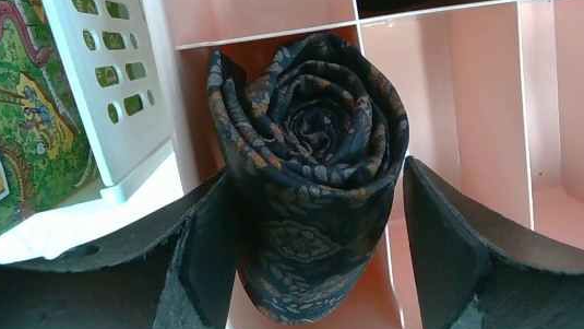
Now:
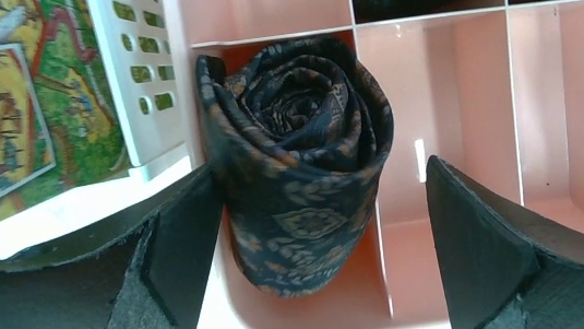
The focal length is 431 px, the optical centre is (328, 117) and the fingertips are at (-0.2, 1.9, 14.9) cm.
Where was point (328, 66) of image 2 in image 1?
[343, 74]
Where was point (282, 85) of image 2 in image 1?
[291, 98]
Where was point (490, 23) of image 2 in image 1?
[498, 15]
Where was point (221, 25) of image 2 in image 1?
[197, 16]
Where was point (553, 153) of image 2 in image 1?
[547, 144]
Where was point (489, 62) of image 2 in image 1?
[494, 56]
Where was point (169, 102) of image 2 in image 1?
[139, 104]
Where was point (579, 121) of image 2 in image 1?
[574, 112]
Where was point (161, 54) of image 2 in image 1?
[127, 49]
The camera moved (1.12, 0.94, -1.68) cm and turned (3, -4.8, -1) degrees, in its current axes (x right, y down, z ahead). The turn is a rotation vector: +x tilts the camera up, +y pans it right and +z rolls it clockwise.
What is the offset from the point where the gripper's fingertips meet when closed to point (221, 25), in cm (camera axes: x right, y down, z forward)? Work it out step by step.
Match in image 1: (197, 16)
Lens distortion: small
With the camera's turn undone = (197, 16) rotated by (-3, 4.8, 1) degrees = (238, 40)
Shift in x = 238 - 221 = 17 px
Pixels from centre = 238 - 328 = -90 px
Depth = (focal length * move right - pixels from centre * move ahead) / shift = (431 * 1.12 - (-90) * (-1.68)) / 17 = (482.72 - 151.2) / 17 = 331.52 / 17 = 19.5 cm
Right of the camera = (x - centre x) * depth / focal length = (221 - 328) * 19.5 / 431 = -4.8 cm
Down from the camera = (y - centre y) * depth / focal length = (25 - 117) * 19.5 / 431 = -4.2 cm
From the fingertips = (right, down, depth) - fingertips = (-4.8, -4.2, 19.5) - (-0.2, 1.9, 14.9) = (-4.6, -6.1, 4.6) cm
Between the fingers? no
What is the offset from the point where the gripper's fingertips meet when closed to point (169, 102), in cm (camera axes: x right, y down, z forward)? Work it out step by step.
Match in image 1: (139, 104)
Lens distortion: small
With the camera's turn undone = (139, 104) rotated by (-3, 4.8, 1) degrees = (181, 124)
Shift in y = 124 - 102 = 22 px
Pixels from centre = 124 - 117 = 7 px
Depth = (focal length * move down - pixels from centre * move ahead) / shift = (431 * 0.94 - 7 * (-1.68)) / 22 = (405.14 - (-11.76)) / 22 = 416.9 / 22 = 18.9 cm
Right of the camera = (x - centre x) * depth / focal length = (169 - 328) * 18.9 / 431 = -7.0 cm
Down from the camera = (y - centre y) * depth / focal length = (102 - 117) * 18.9 / 431 = -0.7 cm
From the fingertips = (right, down, depth) - fingertips = (-7.0, -0.7, 18.9) - (-0.2, 1.9, 14.9) = (-6.8, -2.6, 4.0) cm
Between the fingers? no
